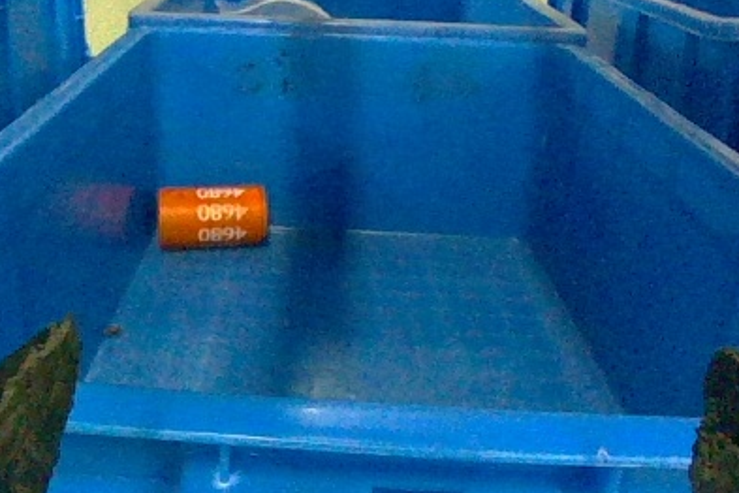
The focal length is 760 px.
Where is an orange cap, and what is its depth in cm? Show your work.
Position in the image: (213, 215)
Opposite edges: (158, 218), (267, 216)
Span in the image = sqrt((267 - 158)^2 + (218 - 216)^2) = 109 px
Real span: about 7.9 cm
Depth = focal length * real span / span in the image = 760 * 7.9 / 109 = 55.1 cm
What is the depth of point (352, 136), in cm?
57.4
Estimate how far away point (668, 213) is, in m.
0.361
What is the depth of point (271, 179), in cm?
58.5
